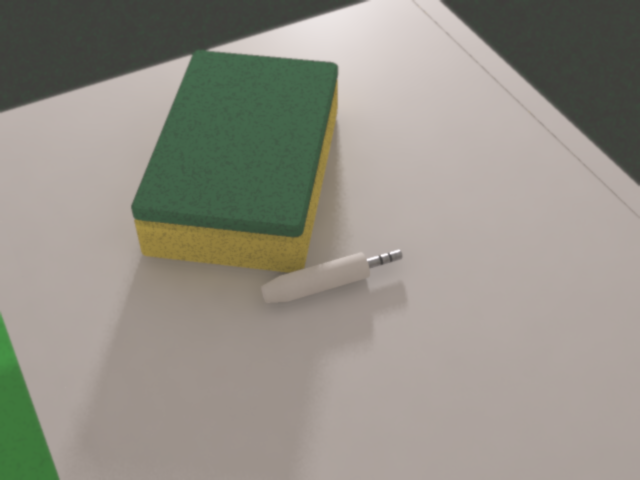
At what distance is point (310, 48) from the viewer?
1.330 ft

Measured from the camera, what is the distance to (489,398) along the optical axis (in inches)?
11.13

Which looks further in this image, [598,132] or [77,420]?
[598,132]

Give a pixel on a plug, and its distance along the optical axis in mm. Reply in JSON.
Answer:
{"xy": [324, 276], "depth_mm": 305}

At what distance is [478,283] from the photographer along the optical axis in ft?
1.030

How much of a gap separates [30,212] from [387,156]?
0.458 ft

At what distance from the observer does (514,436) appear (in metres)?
0.274

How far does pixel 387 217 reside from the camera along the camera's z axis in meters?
0.335

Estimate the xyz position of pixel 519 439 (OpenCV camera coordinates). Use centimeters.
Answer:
(6.1, 6.1, 27.3)

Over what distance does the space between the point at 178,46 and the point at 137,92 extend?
7.500 ft

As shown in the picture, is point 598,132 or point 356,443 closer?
point 356,443

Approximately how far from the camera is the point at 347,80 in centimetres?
39.0

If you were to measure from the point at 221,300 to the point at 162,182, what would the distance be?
46 mm

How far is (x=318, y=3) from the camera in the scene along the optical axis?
273.5 cm

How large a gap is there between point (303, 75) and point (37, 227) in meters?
0.117

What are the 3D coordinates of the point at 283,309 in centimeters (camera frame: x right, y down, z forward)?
(-1.3, 2.4, 30.6)

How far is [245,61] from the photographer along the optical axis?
0.357m
